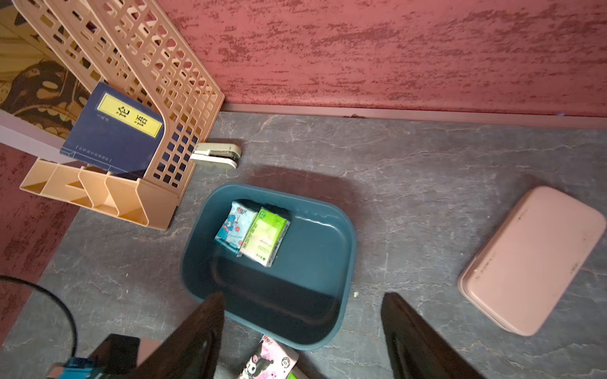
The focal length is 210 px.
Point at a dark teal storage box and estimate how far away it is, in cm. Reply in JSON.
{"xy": [287, 299], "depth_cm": 31.7}
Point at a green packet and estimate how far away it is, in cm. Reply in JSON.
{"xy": [268, 228], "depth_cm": 33.4}
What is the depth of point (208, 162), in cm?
43.1
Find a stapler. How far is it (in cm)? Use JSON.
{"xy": [222, 154], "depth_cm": 42.9}
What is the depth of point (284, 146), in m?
0.422
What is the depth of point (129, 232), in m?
0.446
